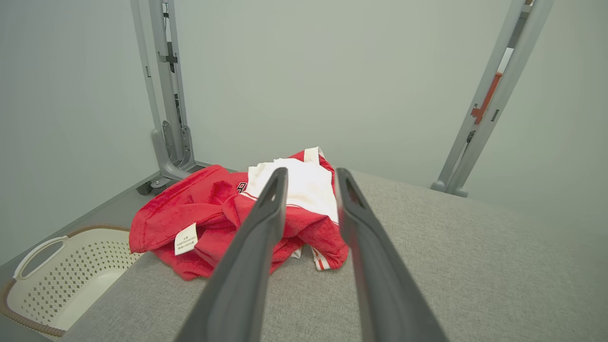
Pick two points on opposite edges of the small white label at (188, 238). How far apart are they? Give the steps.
True span ≈ 2.8 cm
Edges: (174, 240), (197, 238)
Span in pixels = √((197 − 174)² + (240 − 238)²) = 23 px
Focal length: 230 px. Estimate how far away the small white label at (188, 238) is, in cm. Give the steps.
Depth = focal length × true span ÷ span in pixels = 230 × 2.8 ÷ 23 = 28.0 cm
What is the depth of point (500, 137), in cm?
65.2
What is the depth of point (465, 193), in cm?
74.5
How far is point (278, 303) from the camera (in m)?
0.244
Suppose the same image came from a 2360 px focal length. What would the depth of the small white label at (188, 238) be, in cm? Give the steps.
Depth = focal length × true span ÷ span in pixels = 2360 × 2.8 ÷ 23 = 287.3 cm
